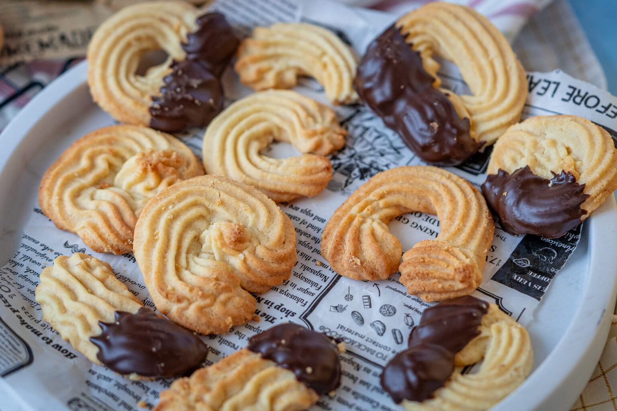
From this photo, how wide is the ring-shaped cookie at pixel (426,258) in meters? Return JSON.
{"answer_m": 0.062}

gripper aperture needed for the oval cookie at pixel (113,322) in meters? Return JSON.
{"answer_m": 0.027}

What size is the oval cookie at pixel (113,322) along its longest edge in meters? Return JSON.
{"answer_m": 0.060}

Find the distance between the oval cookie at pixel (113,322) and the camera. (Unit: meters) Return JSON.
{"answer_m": 0.260}

